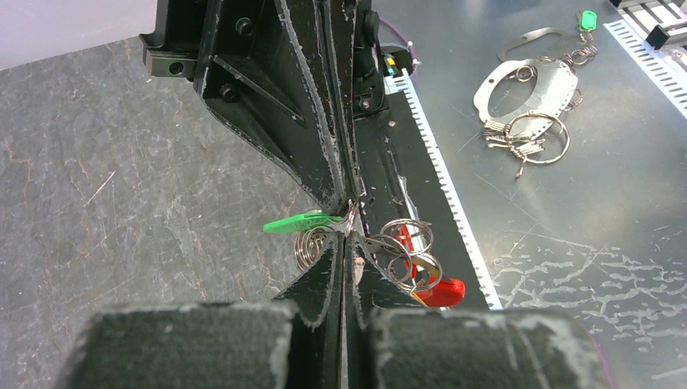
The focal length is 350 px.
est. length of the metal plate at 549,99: 0.146 metres.
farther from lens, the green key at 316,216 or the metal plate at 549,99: The metal plate.
